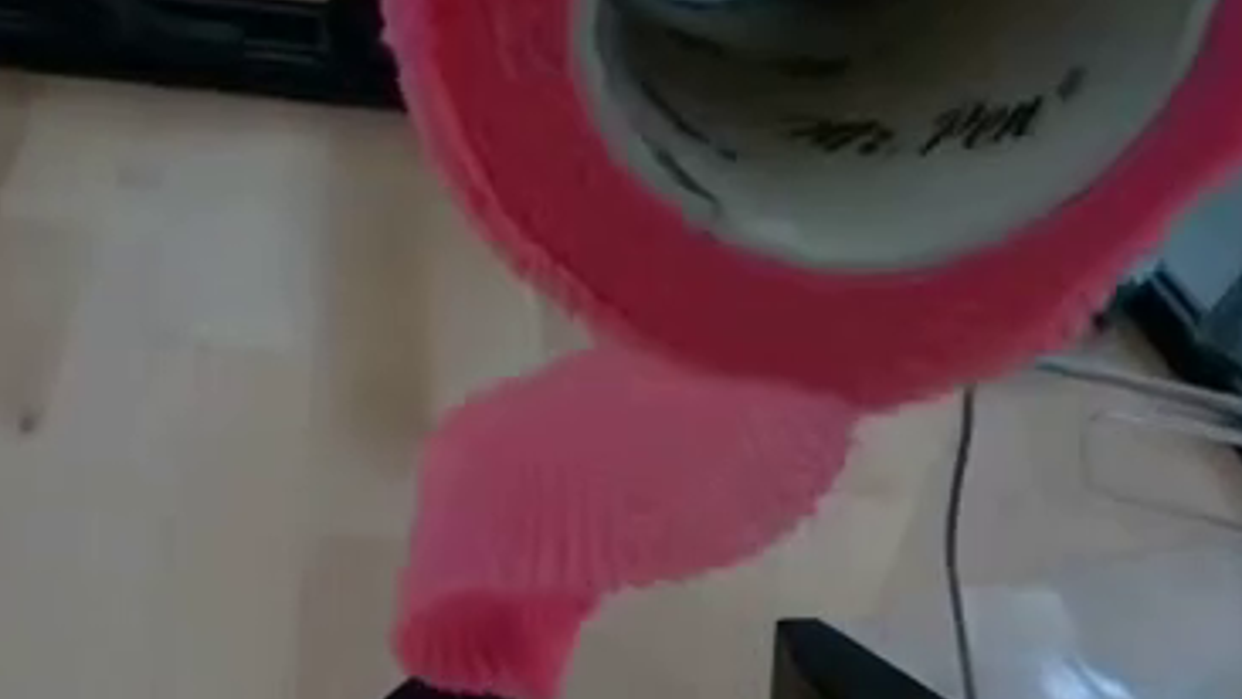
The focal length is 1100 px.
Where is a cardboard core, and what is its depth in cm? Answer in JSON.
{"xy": [863, 117], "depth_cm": 7.6}
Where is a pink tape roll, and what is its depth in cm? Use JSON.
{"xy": [833, 212], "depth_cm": 6.8}
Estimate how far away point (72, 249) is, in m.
0.420
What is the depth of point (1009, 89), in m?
0.068
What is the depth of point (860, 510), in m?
0.397
